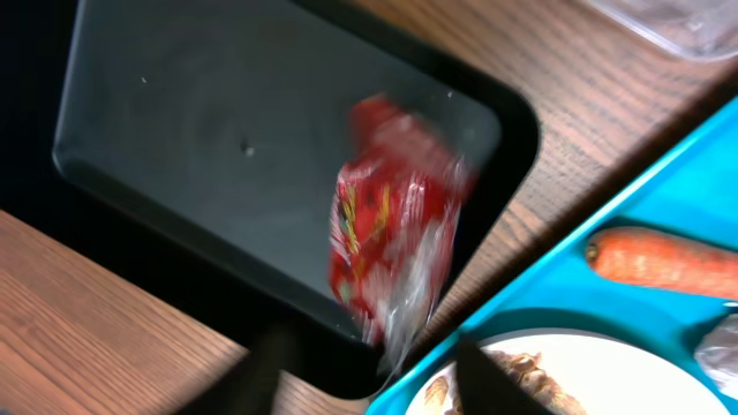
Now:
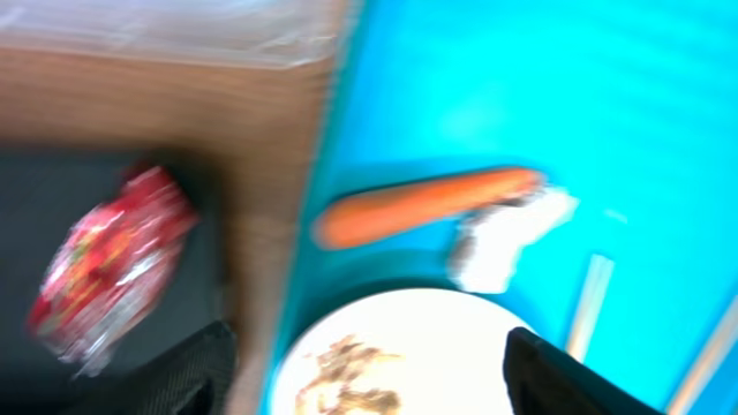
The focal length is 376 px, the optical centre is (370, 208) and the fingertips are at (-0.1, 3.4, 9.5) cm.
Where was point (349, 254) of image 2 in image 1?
[602, 283]
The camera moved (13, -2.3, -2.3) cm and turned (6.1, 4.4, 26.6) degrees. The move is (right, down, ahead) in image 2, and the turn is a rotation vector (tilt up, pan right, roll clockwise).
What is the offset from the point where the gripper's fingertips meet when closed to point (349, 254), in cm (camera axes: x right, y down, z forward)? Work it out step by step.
Match in image 1: (602, 283)
Lens distortion: small
With the camera's turn undone = (602, 283) rotated by (-6.1, -4.4, -26.6) degrees = (584, 217)
Parallax in x = 584 - 349 = 235 px
Pixels from centre = 584 - 370 = 214 px
Depth = (focal length * move right - pixels from centre * move ahead) / parallax = (376 * 13 - 214 * (-2.3)) / 235 = (4888 - (-492.2)) / 235 = 5380.2 / 235 = 22.9 cm
Right of the camera = (x - centre x) * depth / focal length = (349 - 370) * 22.9 / 376 = -1.3 cm
Down from the camera = (y - centre y) * depth / focal length = (254 - 208) * 22.9 / 376 = 2.8 cm
Offset = (right, down, depth) - fingertips = (-1.3, 2.8, 22.9) - (-0.1, 3.4, 9.5) = (-1.2, -0.6, 13.4) cm
Would the fingertips close on that exact spot? no
